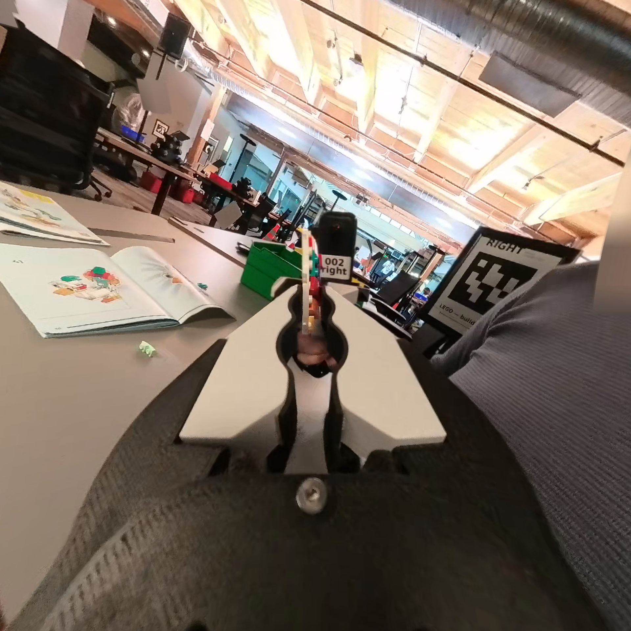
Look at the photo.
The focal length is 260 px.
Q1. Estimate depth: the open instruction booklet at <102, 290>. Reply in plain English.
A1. Close to 30.2 centimeters.

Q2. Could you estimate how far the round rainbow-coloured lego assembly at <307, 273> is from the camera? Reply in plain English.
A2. Maybe 13.5 centimeters.

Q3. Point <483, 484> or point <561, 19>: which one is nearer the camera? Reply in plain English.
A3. Closer: point <483, 484>

